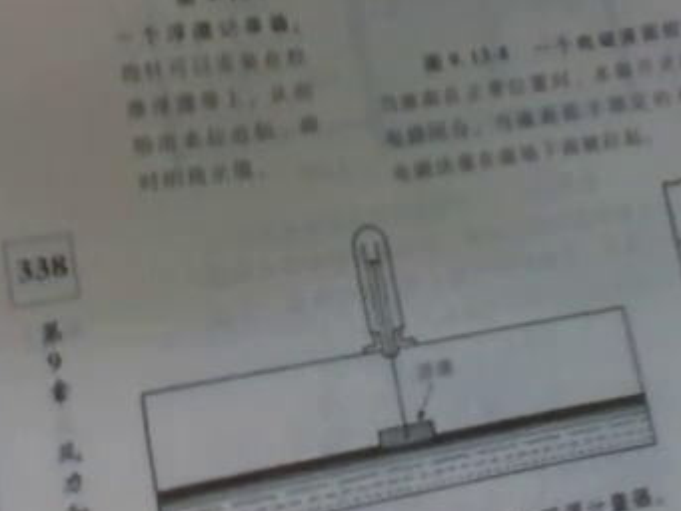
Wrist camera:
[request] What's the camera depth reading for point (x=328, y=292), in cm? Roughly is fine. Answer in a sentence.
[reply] The camera is 18 centimetres from point (x=328, y=292).
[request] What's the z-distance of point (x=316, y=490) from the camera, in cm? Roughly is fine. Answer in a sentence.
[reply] It's about 18 centimetres away.
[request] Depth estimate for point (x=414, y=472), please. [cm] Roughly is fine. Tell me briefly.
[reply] Around 18 centimetres.
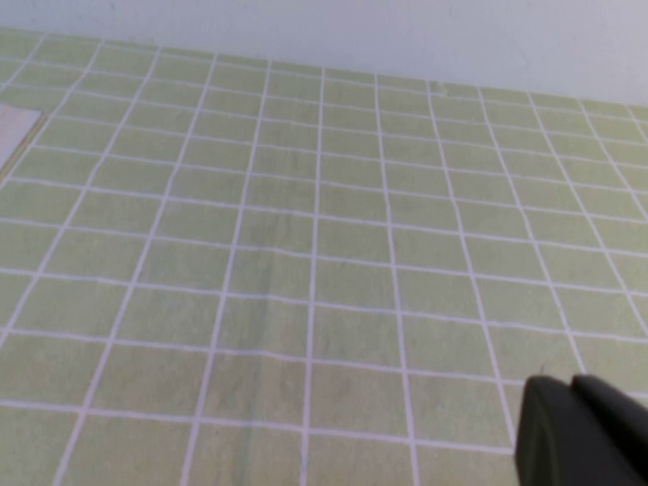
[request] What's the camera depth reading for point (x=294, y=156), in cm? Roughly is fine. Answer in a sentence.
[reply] The camera is 44 centimetres from point (x=294, y=156).
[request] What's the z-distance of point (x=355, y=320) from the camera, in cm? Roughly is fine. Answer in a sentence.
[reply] It's about 33 centimetres away.
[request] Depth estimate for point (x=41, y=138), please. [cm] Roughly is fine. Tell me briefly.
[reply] Around 42 centimetres.
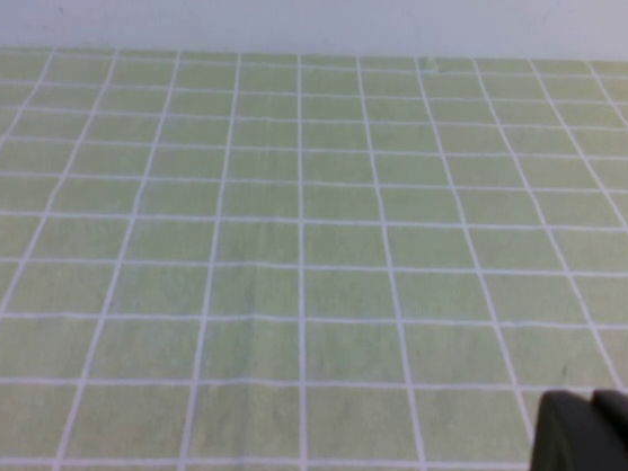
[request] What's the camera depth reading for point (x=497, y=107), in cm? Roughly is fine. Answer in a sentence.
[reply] The camera is 51 centimetres from point (x=497, y=107).
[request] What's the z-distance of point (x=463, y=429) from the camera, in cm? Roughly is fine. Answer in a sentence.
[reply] It's about 29 centimetres away.
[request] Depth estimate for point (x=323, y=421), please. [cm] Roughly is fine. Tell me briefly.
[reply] Around 29 centimetres.
